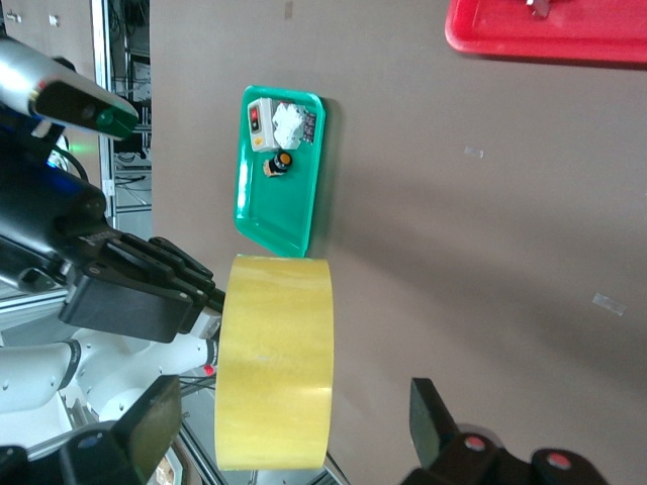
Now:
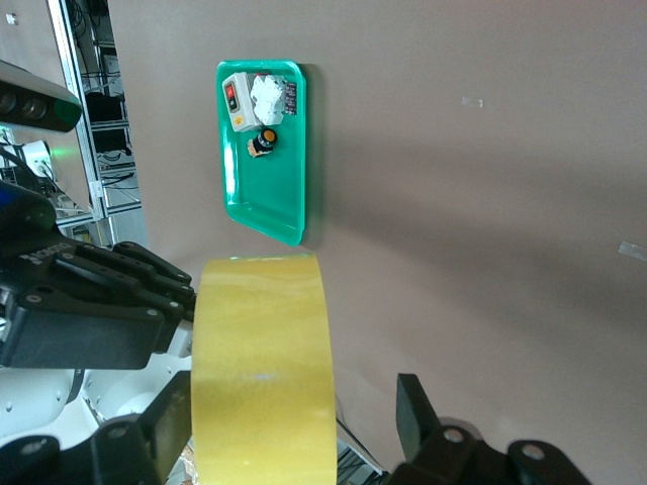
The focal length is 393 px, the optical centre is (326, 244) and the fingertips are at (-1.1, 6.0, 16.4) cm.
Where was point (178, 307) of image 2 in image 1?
[203, 295]
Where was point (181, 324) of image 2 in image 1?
[204, 310]
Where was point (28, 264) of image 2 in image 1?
[85, 244]
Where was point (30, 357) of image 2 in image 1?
[86, 317]
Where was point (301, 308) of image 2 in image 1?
[313, 300]
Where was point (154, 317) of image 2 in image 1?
[185, 299]
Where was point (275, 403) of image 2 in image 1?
[284, 371]
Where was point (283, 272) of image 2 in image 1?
[300, 270]
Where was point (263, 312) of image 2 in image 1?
[281, 300]
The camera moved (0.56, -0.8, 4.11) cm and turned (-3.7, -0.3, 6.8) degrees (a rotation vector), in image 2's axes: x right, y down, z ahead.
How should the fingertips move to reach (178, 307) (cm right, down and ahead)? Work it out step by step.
In image 1: (203, 295)
Lens distortion: small
With the camera's turn undone = (203, 295) rotated by (3.7, 0.3, -6.8) degrees = (211, 283)
Disparity in x = 211 − 178 = 33 px
Pixels from centre = 211 − 326 = -115 px
Depth = (focal length × move right − pixels from centre × move ahead) ÷ disparity = (393 × 0.56 − (-115) × 4.11) ÷ 33 = (220.08 − (-472.65)) ÷ 33 = 692.73 ÷ 33 = 21.0 cm
Right of the camera = (x − centre x) × depth ÷ focal length = (178 − 326) × 21.0 ÷ 393 = -7.9 cm
Down from the camera = (y − centre y) × depth ÷ focal length = (307 − 244) × 21.0 ÷ 393 = 3.4 cm
Offset = (right, down, depth) − fingertips = (-7.9, 3.4, 21.0) − (-1.1, 6.0, 16.4) = (-6.8, -2.6, 4.6) cm
Between the fingers? no
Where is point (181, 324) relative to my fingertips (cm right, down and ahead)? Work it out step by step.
In image 1: (204, 310)
Lens distortion: small
With the camera's turn undone = (204, 310) rotated by (3.7, 0.3, -6.8) degrees = (215, 298)
Disparity in x = 215 − 181 = 34 px
Pixels from centre = 215 − 326 = -111 px
Depth = (focal length × move right − pixels from centre × move ahead) ÷ disparity = (393 × 0.56 − (-111) × 4.11) ÷ 34 = (220.08 − (-456.21)) ÷ 34 = 676.29 ÷ 34 = 19.9 cm
Right of the camera = (x − centre x) × depth ÷ focal length = (181 − 326) × 19.9 ÷ 393 = -7.3 cm
Down from the camera = (y − centre y) × depth ÷ focal length = (324 − 244) × 19.9 ÷ 393 = 4.1 cm
Offset = (right, down, depth) − fingertips = (-7.3, 4.1, 19.9) − (-1.1, 6.0, 16.4) = (-6.2, -1.9, 3.5) cm
Between the fingers? no
